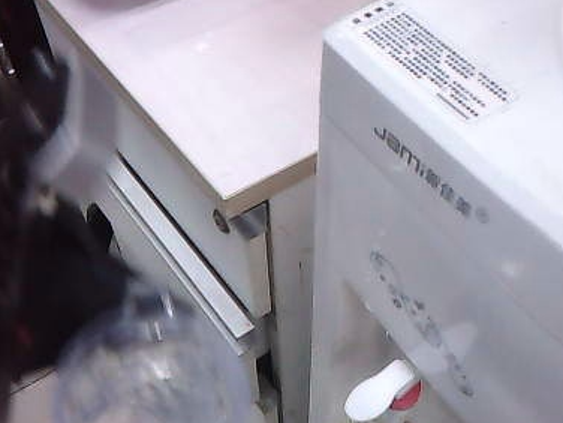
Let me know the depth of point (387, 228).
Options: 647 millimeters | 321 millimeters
321 millimeters

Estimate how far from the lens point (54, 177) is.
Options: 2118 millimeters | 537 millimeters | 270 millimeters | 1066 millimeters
270 millimeters

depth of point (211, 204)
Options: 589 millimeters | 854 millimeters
589 millimeters

